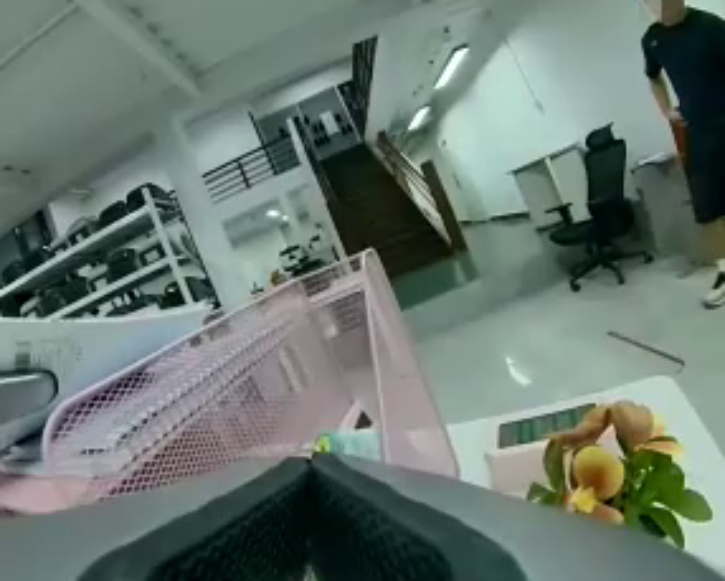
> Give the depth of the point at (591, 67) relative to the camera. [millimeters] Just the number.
2821
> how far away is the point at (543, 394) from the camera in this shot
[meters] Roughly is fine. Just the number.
1.87
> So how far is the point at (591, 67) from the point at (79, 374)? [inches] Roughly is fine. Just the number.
156
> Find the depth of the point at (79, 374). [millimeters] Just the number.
235
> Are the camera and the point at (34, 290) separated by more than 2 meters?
Yes
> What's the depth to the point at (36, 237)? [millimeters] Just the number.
4711
